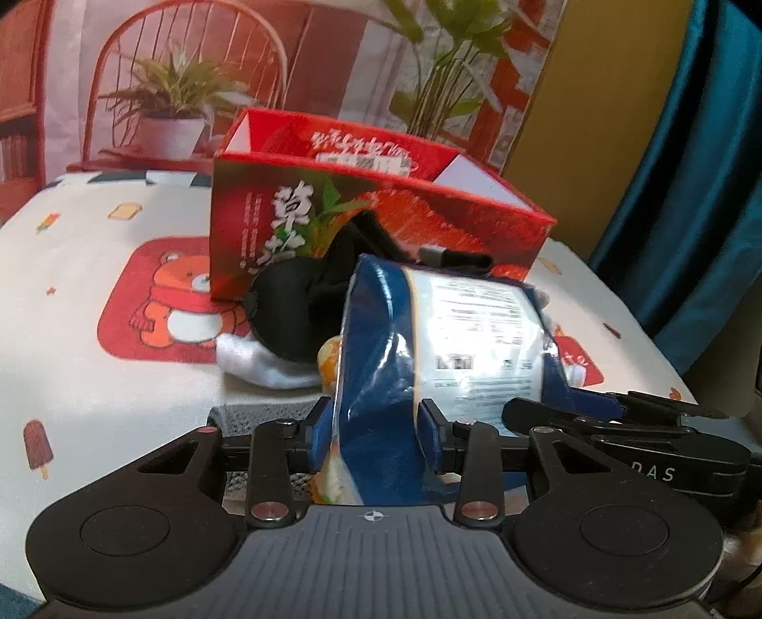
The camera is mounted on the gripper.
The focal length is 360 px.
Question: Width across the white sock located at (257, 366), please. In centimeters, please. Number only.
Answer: 2.5

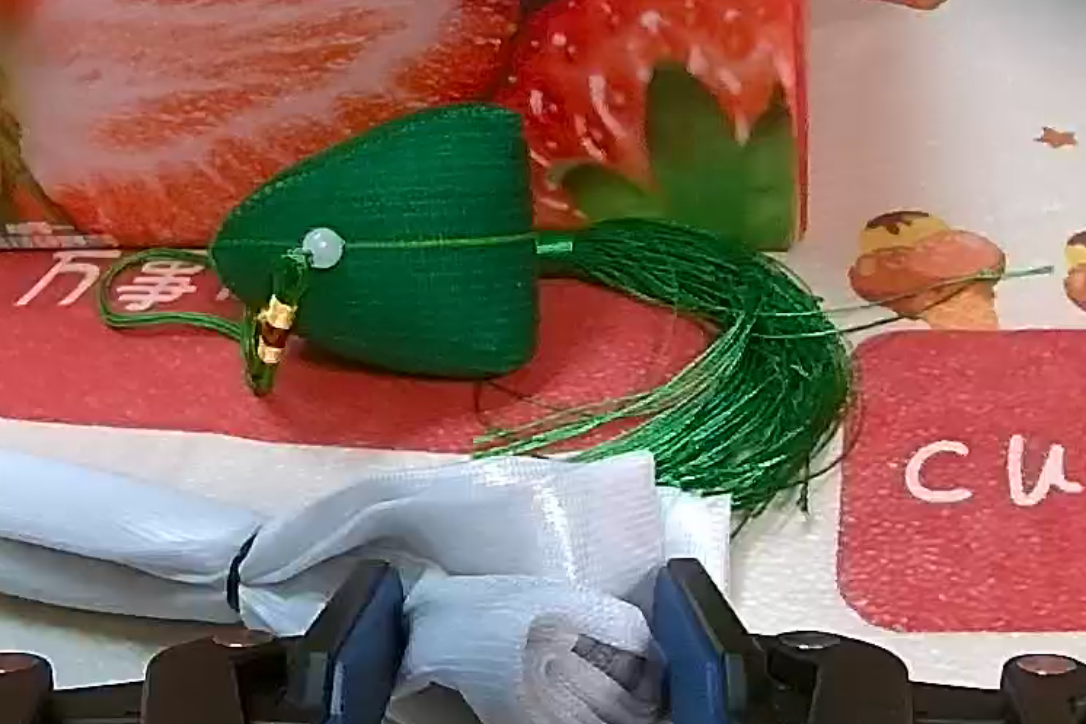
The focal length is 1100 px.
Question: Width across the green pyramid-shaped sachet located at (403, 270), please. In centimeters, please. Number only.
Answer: 7.2

